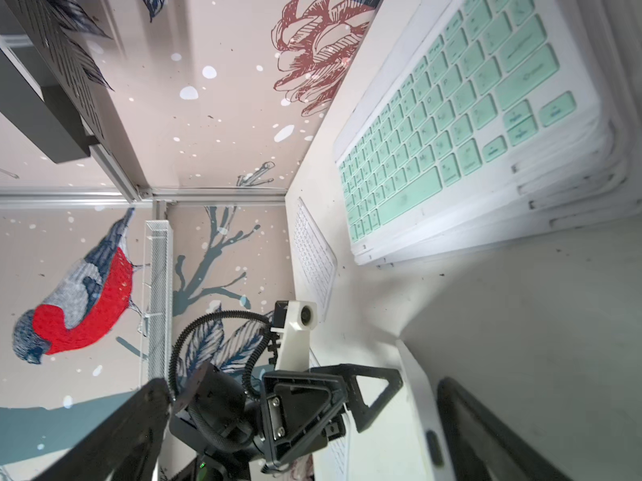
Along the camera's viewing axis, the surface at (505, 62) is 160 mm out.
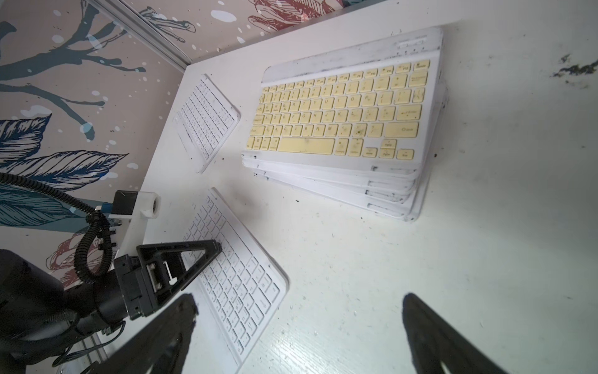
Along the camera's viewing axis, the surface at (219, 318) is 316 mm out.
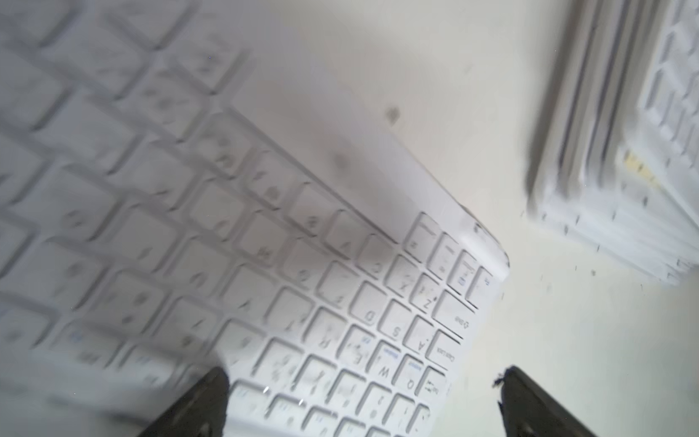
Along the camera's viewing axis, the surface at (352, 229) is 119 mm out.
